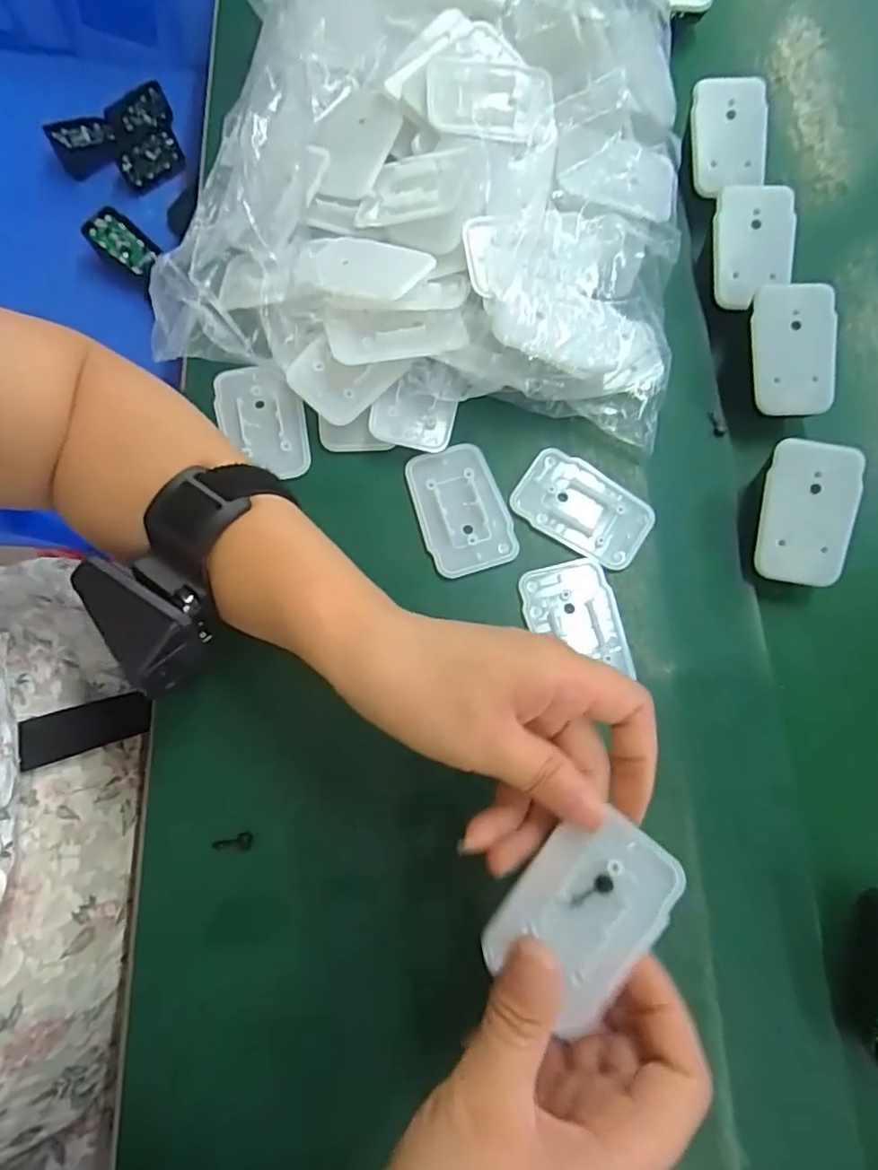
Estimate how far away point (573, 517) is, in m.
0.32
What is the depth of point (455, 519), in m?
0.32
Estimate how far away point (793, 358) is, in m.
0.32
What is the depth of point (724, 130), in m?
0.37
